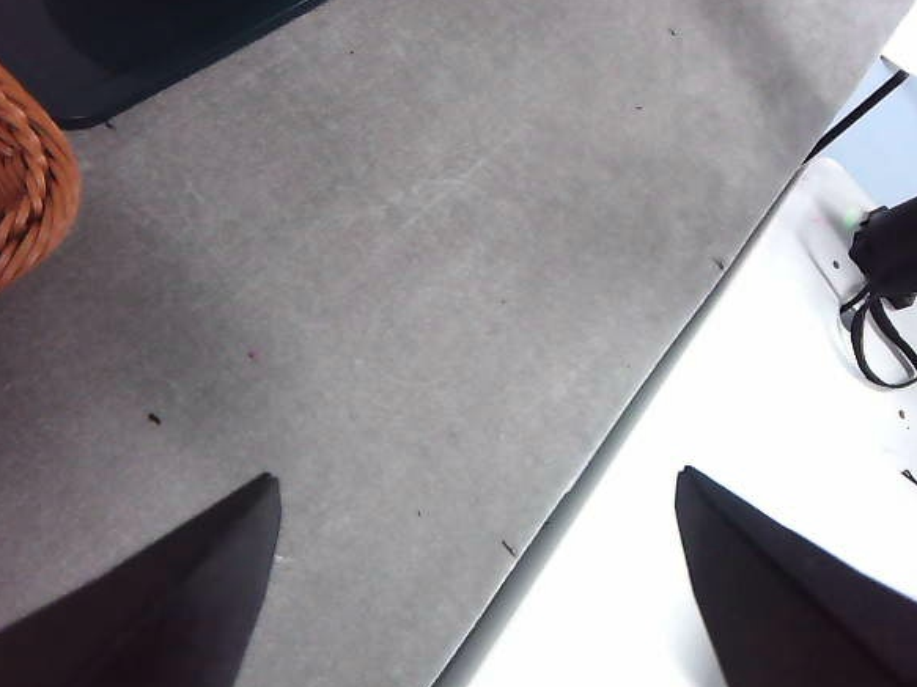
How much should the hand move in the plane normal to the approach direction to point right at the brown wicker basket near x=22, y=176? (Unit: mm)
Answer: left: 141 millimeters, up: 35 millimeters
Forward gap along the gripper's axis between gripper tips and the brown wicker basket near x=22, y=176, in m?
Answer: 0.116 meters
